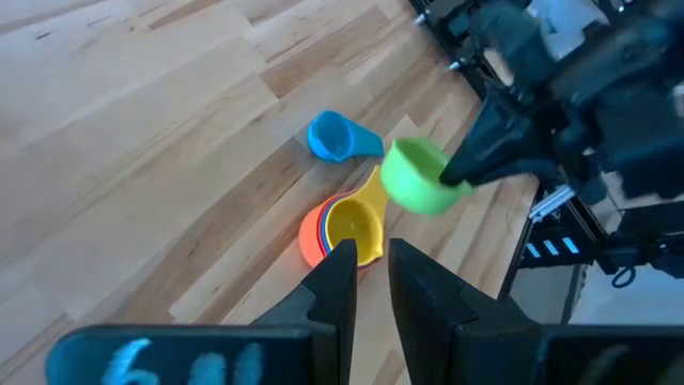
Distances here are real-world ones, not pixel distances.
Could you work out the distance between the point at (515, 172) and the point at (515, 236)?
Somewhere around 42.7 centimetres.

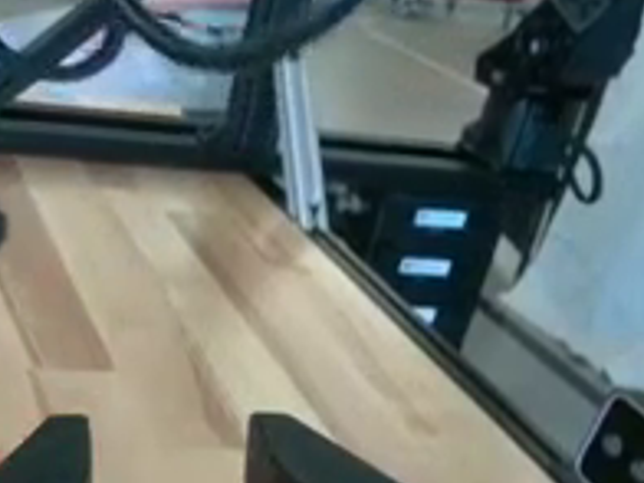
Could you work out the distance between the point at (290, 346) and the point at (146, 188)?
Somewhere around 22.9 centimetres.

